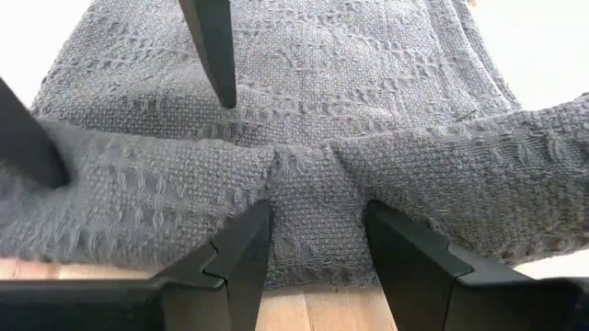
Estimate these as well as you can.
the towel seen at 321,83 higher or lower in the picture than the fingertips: higher
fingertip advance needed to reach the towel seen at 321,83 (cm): 5.9
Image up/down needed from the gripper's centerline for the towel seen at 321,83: up
